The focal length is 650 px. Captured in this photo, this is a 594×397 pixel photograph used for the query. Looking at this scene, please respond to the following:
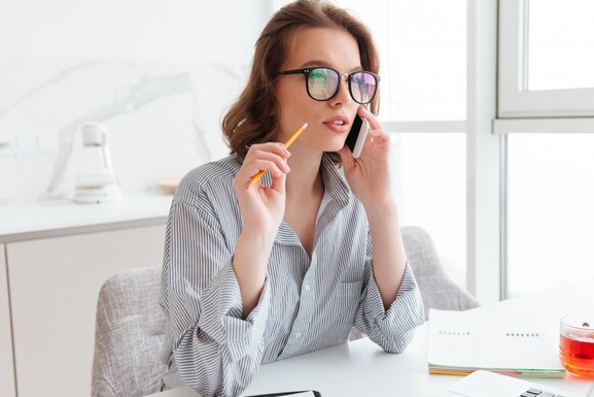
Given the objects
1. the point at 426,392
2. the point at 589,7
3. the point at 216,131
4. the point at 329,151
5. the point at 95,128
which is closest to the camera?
the point at 426,392

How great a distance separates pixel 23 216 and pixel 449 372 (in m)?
1.86

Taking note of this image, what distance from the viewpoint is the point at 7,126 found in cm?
268

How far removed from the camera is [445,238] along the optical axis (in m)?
2.73

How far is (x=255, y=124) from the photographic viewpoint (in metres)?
1.43

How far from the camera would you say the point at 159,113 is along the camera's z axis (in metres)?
3.04

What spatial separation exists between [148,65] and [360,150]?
1897 mm

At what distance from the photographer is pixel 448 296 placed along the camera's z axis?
5.82ft

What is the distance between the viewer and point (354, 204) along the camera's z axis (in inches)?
55.9

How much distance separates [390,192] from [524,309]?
1.37ft

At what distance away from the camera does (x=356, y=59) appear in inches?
52.8

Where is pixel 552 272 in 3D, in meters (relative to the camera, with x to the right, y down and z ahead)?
(0.93, 0.27, 2.35)

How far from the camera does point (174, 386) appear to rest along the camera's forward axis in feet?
4.04

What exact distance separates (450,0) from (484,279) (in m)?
1.09

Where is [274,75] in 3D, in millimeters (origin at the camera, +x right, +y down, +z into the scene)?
(-47, -254, 1354)

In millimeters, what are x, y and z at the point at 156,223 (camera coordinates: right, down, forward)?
(-523, 92, 2442)

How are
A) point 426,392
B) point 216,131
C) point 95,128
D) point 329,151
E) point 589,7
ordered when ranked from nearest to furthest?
point 426,392 → point 329,151 → point 589,7 → point 95,128 → point 216,131

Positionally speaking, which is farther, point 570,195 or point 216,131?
point 216,131

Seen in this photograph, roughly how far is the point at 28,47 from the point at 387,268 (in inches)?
80.9

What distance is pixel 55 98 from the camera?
277 cm

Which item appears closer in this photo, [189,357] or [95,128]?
[189,357]

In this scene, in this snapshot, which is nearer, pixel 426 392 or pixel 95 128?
pixel 426 392

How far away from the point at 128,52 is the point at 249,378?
2222mm
